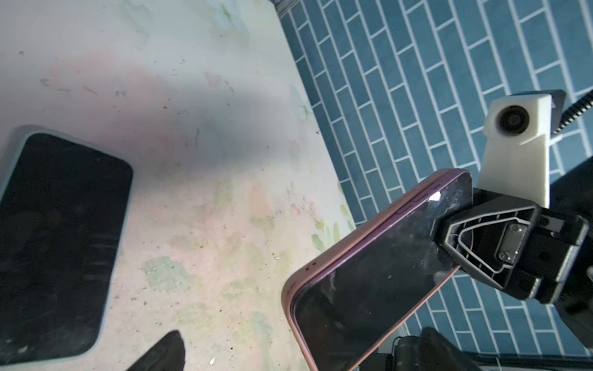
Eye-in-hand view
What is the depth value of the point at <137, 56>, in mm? 285
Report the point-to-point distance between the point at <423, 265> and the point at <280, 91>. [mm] 451
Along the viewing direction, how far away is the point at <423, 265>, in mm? 150
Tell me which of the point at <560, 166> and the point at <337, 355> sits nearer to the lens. point at <337, 355>
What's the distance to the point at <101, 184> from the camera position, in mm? 210
